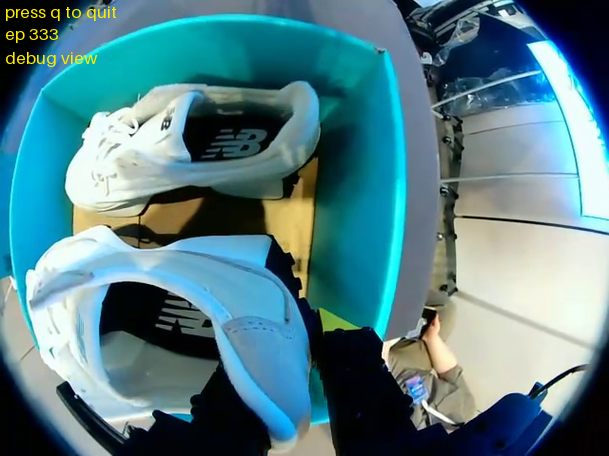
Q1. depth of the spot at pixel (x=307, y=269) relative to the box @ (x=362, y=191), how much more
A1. 9.9 cm.

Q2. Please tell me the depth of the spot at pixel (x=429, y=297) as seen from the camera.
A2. 79.2 cm.

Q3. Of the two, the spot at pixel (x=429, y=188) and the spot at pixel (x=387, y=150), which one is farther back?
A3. The spot at pixel (x=429, y=188).

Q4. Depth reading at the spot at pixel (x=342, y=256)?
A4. 16.2 cm.

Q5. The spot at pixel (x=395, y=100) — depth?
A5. 9.9 cm.

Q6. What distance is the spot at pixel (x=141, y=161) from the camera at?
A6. 9.3 cm.

